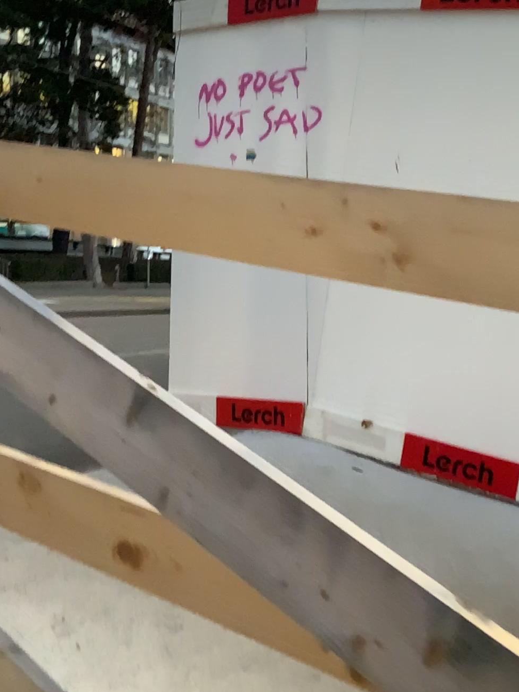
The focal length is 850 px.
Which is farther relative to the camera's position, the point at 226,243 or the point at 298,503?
the point at 226,243

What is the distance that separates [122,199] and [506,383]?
258 cm

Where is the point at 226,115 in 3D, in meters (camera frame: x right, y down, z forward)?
(-0.16, -1.13, 4.13)

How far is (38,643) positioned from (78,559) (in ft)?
2.06

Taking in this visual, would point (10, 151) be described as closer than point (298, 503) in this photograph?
No

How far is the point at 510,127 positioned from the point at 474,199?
2.62 meters

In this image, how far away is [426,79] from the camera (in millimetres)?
3586

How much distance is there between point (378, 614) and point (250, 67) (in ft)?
11.5

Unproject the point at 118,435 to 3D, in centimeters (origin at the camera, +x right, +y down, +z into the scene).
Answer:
(-18, 11, 107)

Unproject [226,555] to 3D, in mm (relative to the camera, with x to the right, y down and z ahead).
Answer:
(-38, 236, 974)

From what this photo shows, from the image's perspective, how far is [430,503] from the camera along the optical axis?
335cm

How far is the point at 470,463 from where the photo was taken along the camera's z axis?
357cm

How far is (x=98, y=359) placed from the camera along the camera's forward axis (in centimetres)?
109

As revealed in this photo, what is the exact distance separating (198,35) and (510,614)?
3048mm

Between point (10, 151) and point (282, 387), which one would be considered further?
point (282, 387)

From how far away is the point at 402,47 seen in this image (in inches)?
143

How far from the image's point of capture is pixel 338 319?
394 cm

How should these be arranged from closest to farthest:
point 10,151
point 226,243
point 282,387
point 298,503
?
point 298,503, point 226,243, point 10,151, point 282,387

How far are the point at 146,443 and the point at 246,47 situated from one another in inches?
132

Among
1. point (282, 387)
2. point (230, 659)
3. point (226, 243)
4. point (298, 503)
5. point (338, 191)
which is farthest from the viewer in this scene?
point (282, 387)

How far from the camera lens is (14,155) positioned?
1374mm

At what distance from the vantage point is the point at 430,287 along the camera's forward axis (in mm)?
1048

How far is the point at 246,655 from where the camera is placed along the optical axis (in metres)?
1.99
